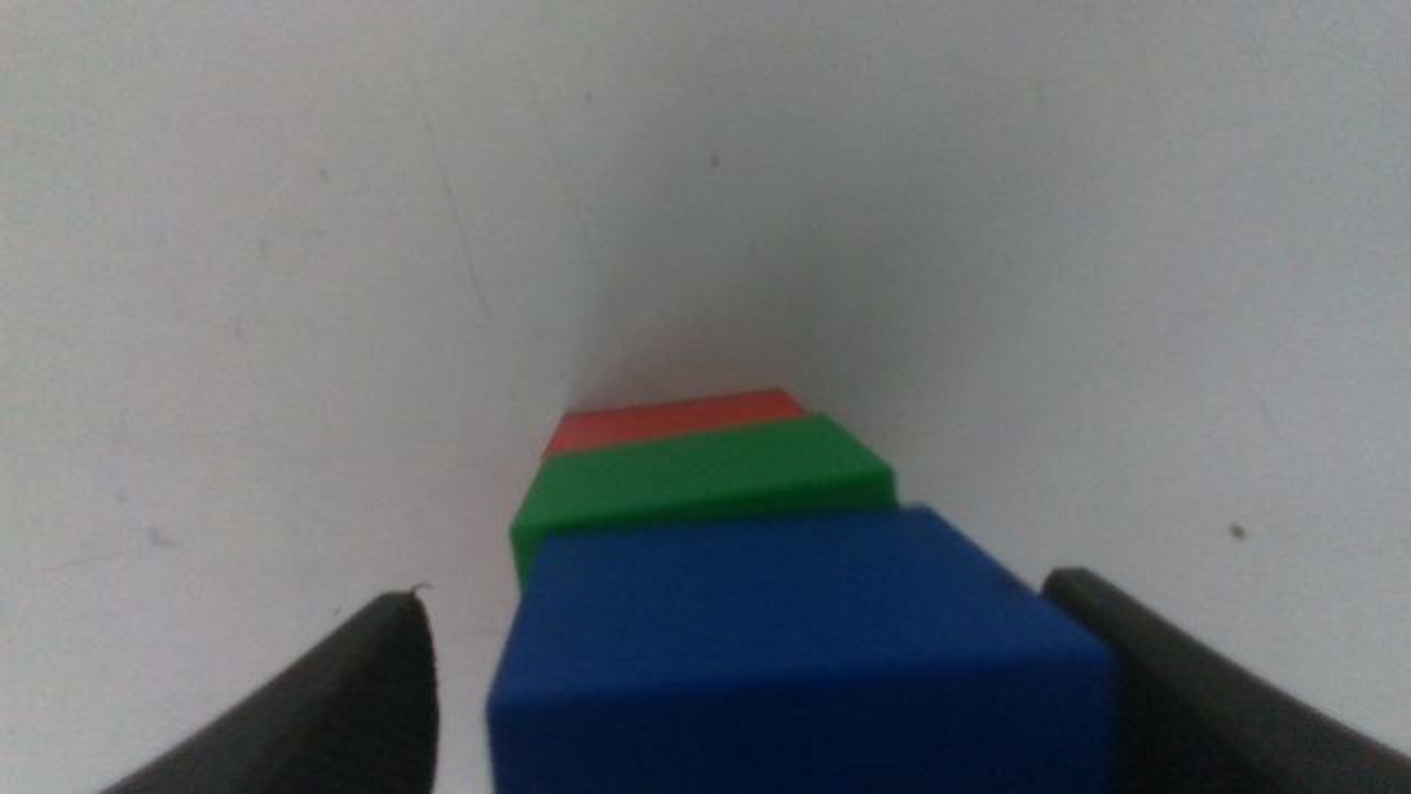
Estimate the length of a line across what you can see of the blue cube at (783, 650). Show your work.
Actual size ≈ 5.8 cm
Opposite edges: (505, 650), (1105, 650)
Size in pixels = 1105 - 505 = 600 px
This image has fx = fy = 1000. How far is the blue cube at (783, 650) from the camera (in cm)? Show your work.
Depth = focal length * actual size / size in pixels = 1000 * 5.8 / 600 = 9.7 cm
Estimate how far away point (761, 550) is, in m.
0.124
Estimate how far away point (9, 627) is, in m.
0.228
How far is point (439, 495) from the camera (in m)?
0.227
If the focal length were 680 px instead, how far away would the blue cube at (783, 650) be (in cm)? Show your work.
Depth = focal length * actual size / size in pixels = 680 * 5.8 / 600 = 6.6 cm
